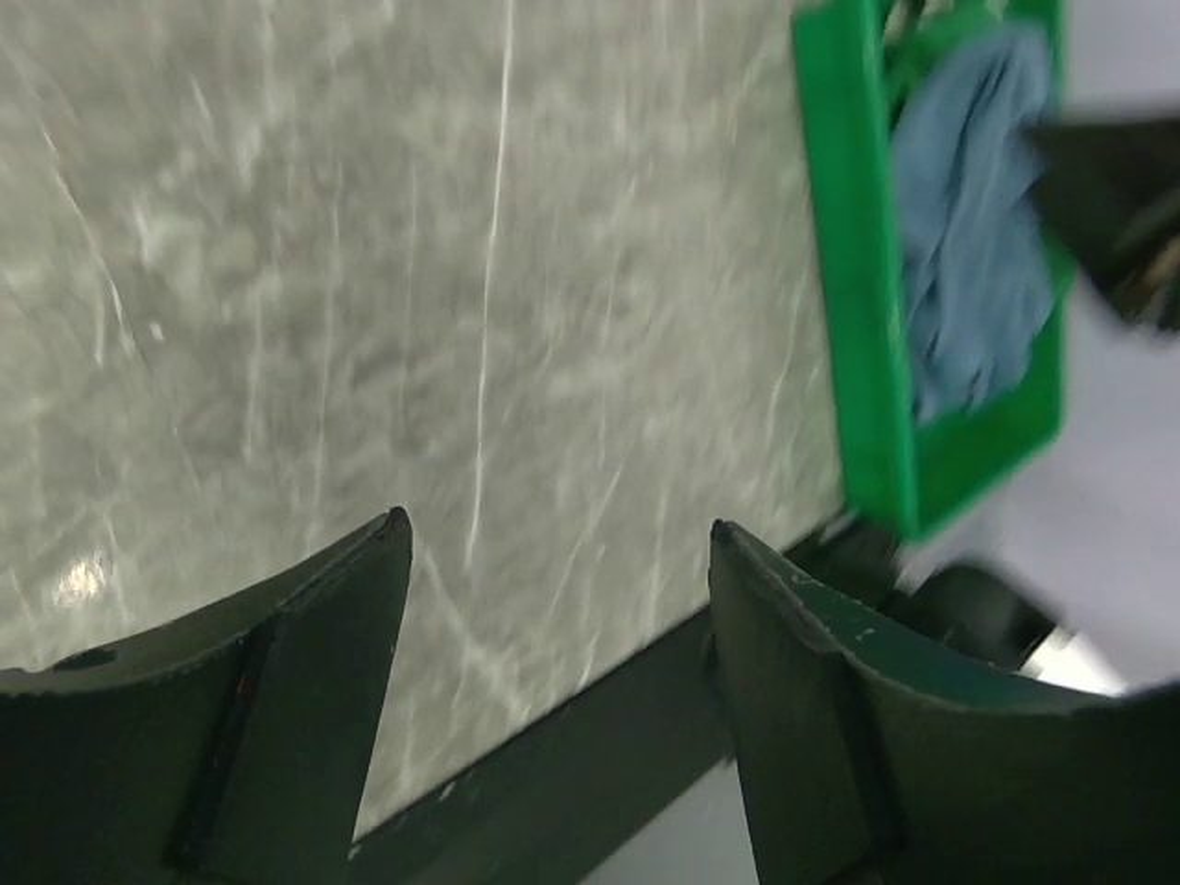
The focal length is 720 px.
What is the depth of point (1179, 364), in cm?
55.0
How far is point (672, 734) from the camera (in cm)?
46.9
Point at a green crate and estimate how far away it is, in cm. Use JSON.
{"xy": [941, 480], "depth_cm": 55.6}
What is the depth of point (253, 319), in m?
0.291
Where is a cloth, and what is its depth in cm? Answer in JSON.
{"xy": [965, 166], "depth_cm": 45.8}
